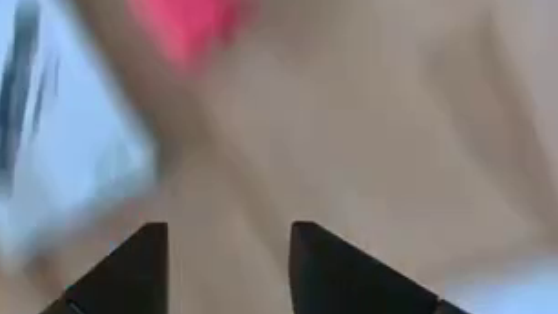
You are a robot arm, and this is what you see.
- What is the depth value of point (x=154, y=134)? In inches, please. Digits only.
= 10.1
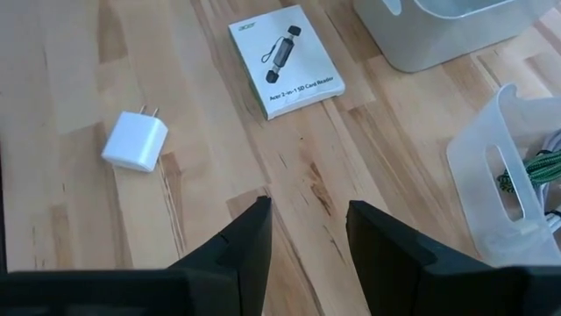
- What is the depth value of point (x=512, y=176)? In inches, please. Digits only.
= 7.4
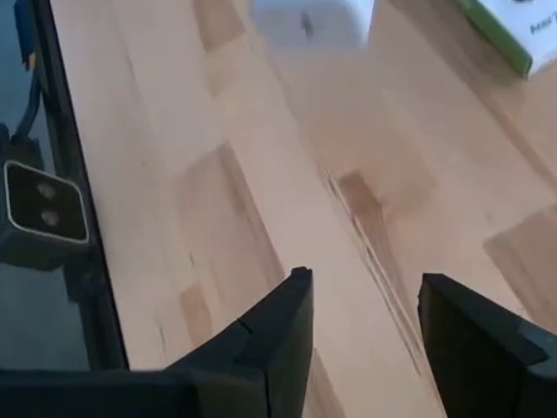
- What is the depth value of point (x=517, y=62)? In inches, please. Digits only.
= 7.2
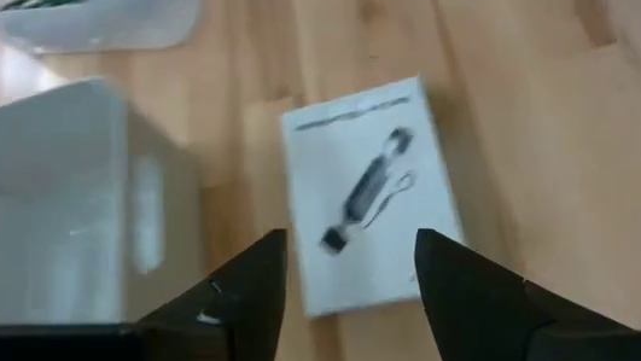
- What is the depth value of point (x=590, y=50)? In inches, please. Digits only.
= 8.4
